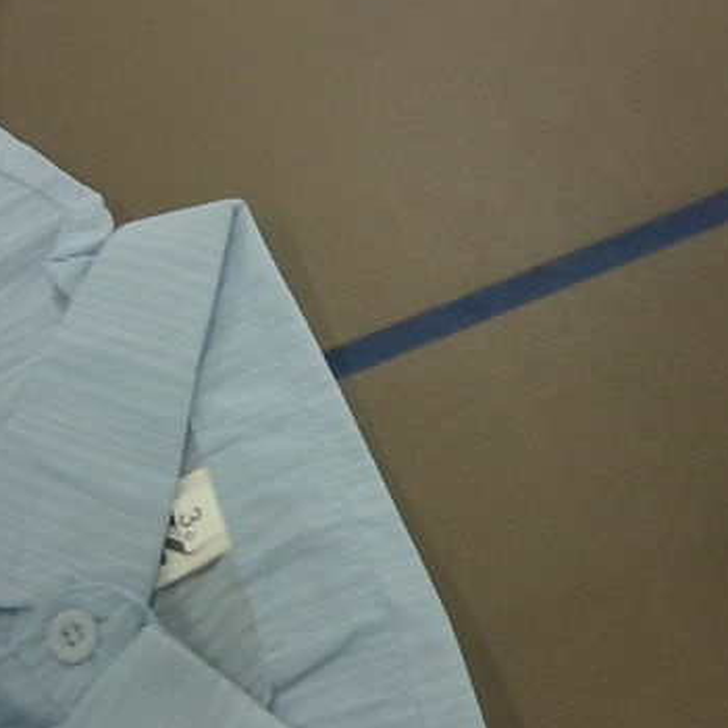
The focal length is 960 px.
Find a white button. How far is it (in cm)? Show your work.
Position in the image: (73, 631)
Edge pixels: (53, 654), (91, 616)
Span in the image = √((91 − 53)² + (654 − 616)²) = 54 px
Physical span ≈ 1.2 cm
Depth = focal length × physical span ÷ span in the image = 960 × 1.2 ÷ 54 = 21.3 cm
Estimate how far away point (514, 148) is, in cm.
29.3
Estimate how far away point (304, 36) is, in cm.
33.5
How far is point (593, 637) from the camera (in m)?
0.217
